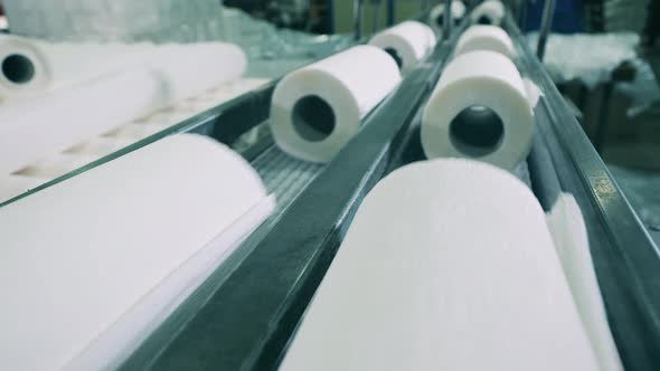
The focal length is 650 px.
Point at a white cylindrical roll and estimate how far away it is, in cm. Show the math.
Location: (330, 101)
Endpoints: (277, 143), (388, 55)
Size in the image = √((388 - 277)² + (143 - 55)²) = 142 px
Physical size ≈ 19.0 cm
Depth = focal length · physical size / size in the image = 650 · 19.0 / 142 = 87.0 cm
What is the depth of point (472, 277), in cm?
41.4
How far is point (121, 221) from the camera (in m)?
0.487
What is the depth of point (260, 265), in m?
0.466
